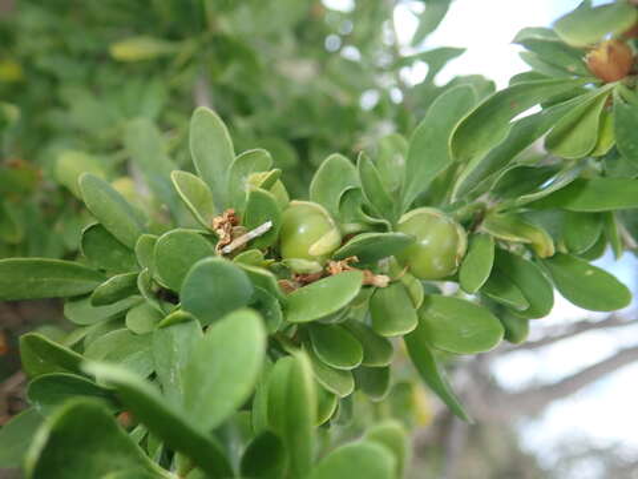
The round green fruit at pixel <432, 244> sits 5 inches from the camera.
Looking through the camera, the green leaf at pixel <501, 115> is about 5 inches away.
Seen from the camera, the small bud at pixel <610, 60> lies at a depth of 5 inches.
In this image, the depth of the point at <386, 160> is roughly 6 inches.
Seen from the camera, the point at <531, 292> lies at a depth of 5 inches.
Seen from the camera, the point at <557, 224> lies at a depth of 5 inches.
